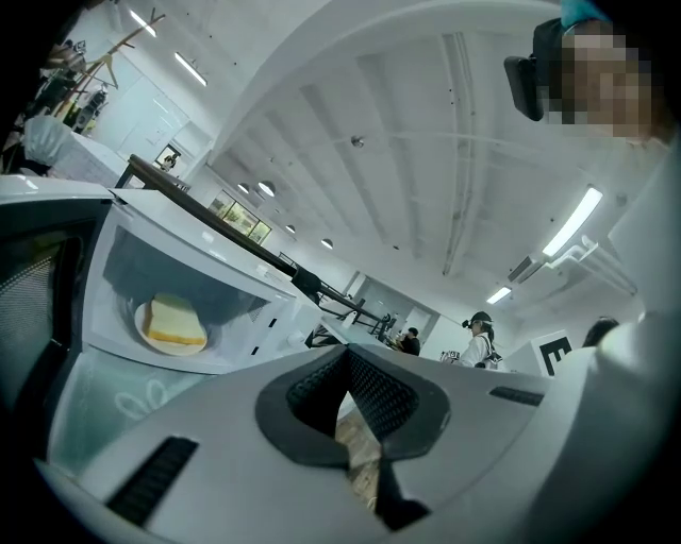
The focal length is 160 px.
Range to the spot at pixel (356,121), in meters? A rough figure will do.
2.17 m
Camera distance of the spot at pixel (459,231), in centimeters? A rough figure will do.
301 cm
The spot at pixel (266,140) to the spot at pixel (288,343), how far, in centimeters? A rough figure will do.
493 cm
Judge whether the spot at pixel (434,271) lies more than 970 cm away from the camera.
Nope
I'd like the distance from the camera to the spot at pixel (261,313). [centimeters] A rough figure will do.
31 cm
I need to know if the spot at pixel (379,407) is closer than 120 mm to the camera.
Yep
